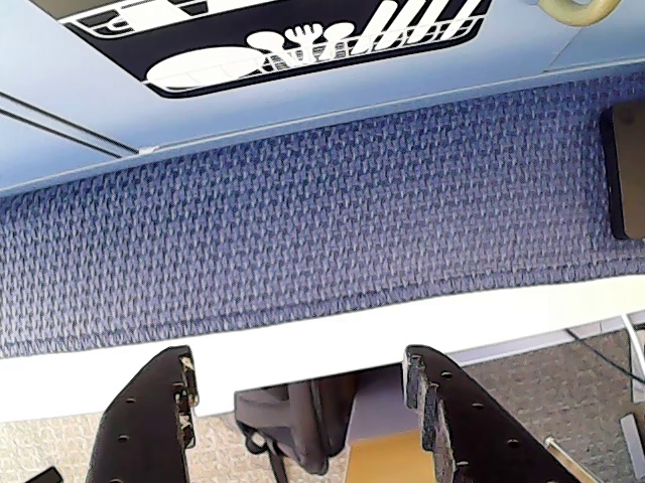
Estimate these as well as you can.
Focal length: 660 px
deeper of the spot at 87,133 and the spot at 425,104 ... the spot at 425,104
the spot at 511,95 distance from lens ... 0.365m
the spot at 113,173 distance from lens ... 0.374m
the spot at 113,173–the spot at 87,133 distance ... 0.081m
